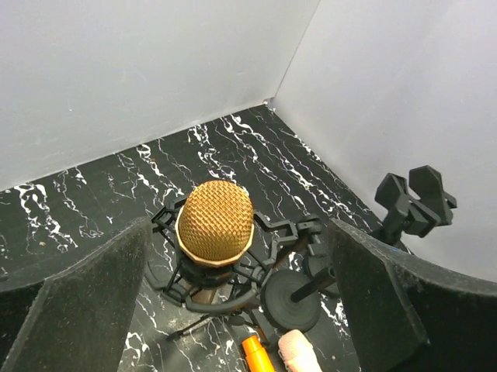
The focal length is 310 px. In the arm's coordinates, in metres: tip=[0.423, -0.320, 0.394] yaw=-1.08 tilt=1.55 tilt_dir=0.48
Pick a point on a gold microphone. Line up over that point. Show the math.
Gold microphone: pixel (214, 222)
Going straight down, the gripper lands at: (219, 258)
Offset right in the image ≈ -0.008 m
Offset up in the image ≈ 0.010 m
Image right, in the arm's axes = (cos(yaw), sin(yaw)) = (cos(-1.08), sin(-1.08)) = (0.471, -0.882)
Image up, in the arm's axes = (-sin(yaw), cos(yaw)) = (0.882, 0.471)
Move = offset right × image right + offset up × image up = -0.008 × (0.471, -0.882) + 0.010 × (0.882, 0.471) = (0.005, 0.012) m
Goal = tip + move = (0.423, -0.320) + (0.005, 0.012) = (0.428, -0.308) m
Distance to move = √(0.005² + 0.012²) = 0.013 m
Lined up before moving (within 0.02 m)? 0.013 < 0.02, so yes
